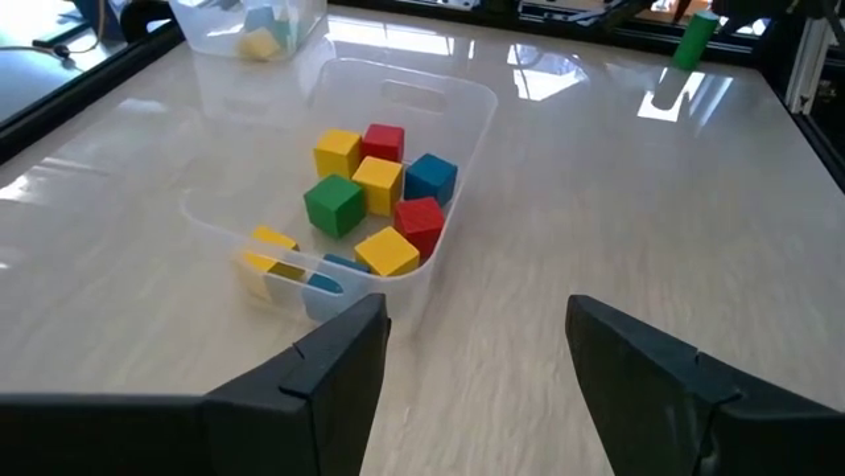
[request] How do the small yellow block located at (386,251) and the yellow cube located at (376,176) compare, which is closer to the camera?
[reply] The small yellow block is the nearer one.
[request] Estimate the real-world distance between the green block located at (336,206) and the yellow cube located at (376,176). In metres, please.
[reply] About 0.04 metres apart.
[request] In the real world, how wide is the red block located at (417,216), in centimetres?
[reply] 4 centimetres, roughly.
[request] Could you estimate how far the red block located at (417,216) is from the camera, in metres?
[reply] The red block located at (417,216) sits about 0.28 metres away.
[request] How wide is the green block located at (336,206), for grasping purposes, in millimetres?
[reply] Something like 43 millimetres.
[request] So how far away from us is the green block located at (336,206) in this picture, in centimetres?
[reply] Close to 29 centimetres.
